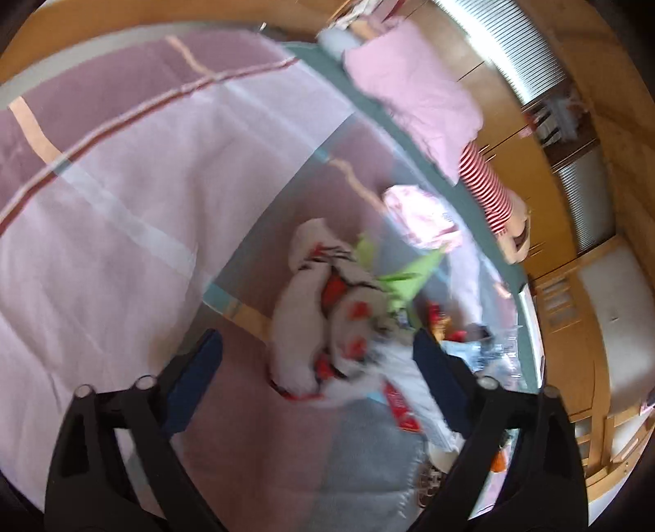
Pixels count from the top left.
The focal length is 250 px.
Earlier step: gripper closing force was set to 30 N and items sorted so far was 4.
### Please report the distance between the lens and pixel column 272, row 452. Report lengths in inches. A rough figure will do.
About 5 inches

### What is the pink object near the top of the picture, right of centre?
It looks like a pink pillow or cushion at the edge of the bed.

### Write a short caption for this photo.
A robot gripper hovers over a bed scattered with clothes and small colourful items.

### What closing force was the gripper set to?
30 N

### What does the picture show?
A tilted wide-angle view of a bed with a plaid cover, a crumpled white and red cloth and other clutter on it, with black gripper fingers in front and wooden furniture behind.

